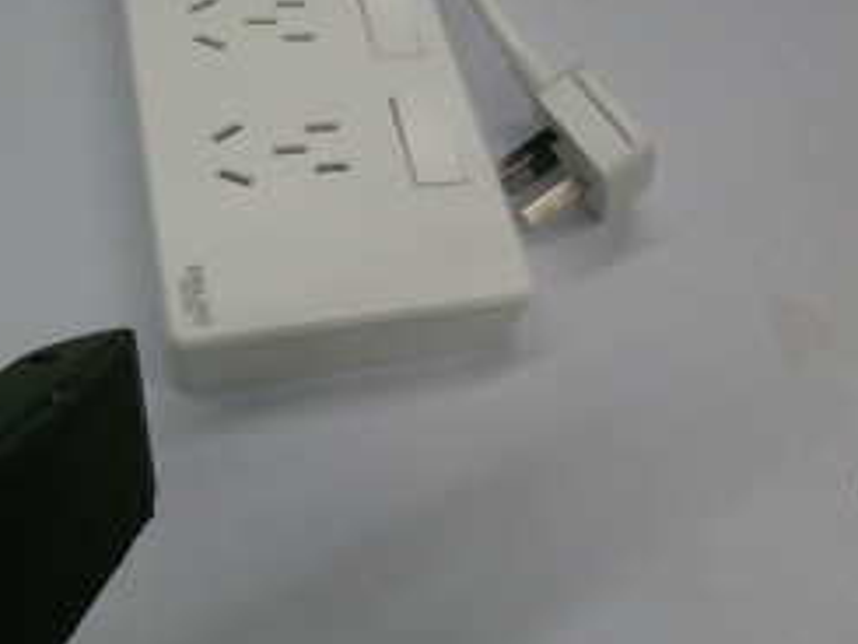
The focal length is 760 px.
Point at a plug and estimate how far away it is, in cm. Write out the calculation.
Position in the image: (597, 145)
Edges: (560, 74), (585, 205)
Size in the image = √((585 − 560)² + (205 − 74)²) = 133 px
Actual size ≈ 3.6 cm
Distance from the camera = focal length × actual size / size in the image = 760 × 3.6 / 133 = 20.6 cm
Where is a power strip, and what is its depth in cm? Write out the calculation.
Position in the image: (341, 260)
Edges: (149, 163), (475, 120)
Size in the image = √((475 − 149)² + (163 − 120)²) = 329 px
Actual size ≈ 8.3 cm
Distance from the camera = focal length × actual size / size in the image = 760 × 8.3 / 329 = 19.2 cm
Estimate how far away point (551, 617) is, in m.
0.18
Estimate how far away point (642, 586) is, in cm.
18.4
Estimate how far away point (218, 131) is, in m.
0.19
